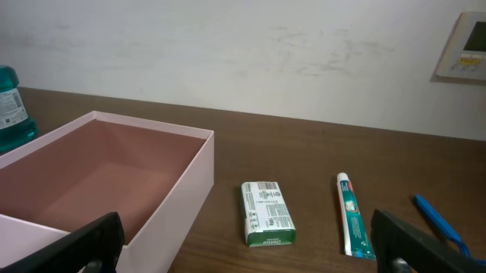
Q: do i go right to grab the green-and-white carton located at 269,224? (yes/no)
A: yes
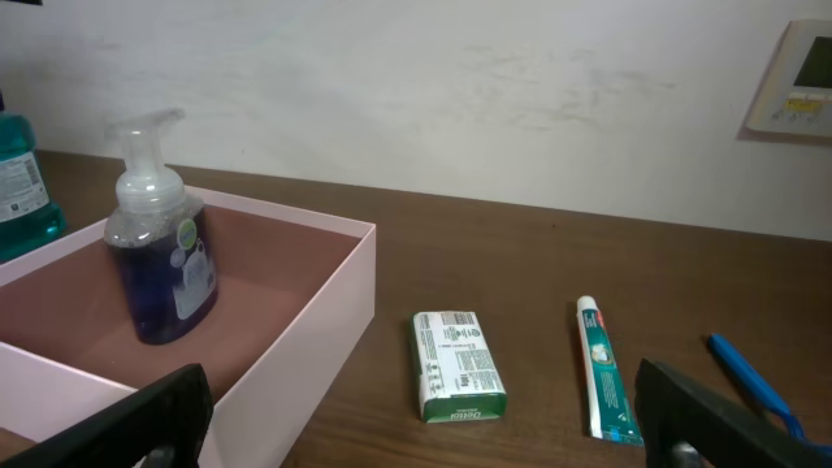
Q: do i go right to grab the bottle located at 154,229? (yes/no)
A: no
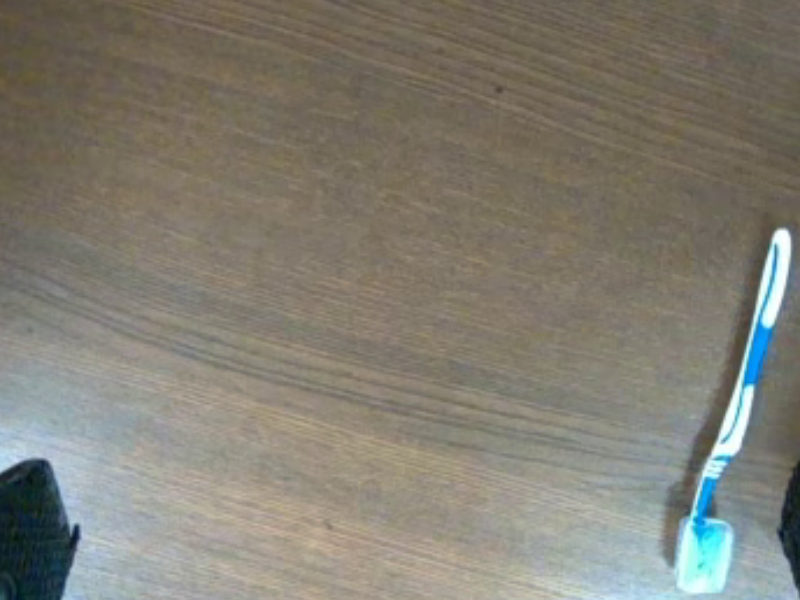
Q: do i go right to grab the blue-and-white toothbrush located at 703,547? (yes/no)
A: yes
